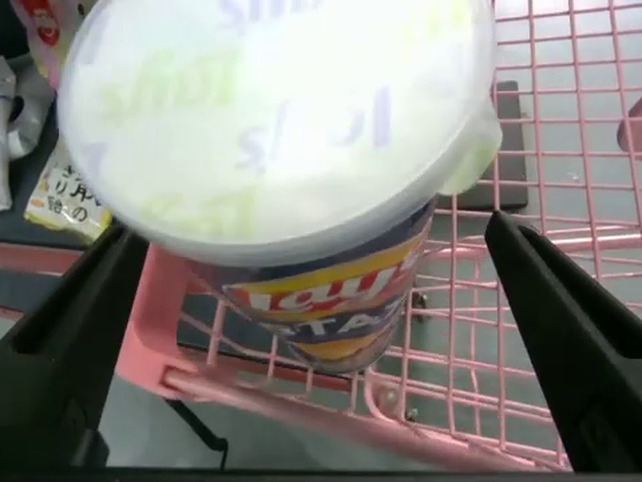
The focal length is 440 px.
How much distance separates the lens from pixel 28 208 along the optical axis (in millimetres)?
491

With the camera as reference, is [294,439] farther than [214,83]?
Yes

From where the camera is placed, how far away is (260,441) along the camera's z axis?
84.3cm

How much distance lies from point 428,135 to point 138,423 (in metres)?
1.02

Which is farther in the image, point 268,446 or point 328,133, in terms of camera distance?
point 268,446

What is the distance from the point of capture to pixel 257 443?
2.762 feet

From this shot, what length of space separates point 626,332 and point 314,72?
75mm

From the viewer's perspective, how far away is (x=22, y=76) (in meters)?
0.56

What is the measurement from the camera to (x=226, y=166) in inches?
2.58

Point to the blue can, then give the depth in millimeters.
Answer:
(284, 134), 66 millimeters

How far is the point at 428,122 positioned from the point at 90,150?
5.3cm

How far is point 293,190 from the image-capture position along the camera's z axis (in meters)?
0.06

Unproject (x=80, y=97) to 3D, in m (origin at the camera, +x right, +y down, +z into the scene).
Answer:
(-0.042, -0.025, 0.073)

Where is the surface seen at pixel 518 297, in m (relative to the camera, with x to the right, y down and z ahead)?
(0.048, 0.014, 0.114)

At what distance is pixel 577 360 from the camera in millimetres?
90

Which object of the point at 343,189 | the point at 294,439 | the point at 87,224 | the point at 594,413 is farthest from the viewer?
the point at 294,439

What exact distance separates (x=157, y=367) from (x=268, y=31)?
0.12 metres

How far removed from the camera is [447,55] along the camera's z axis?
0.07 m
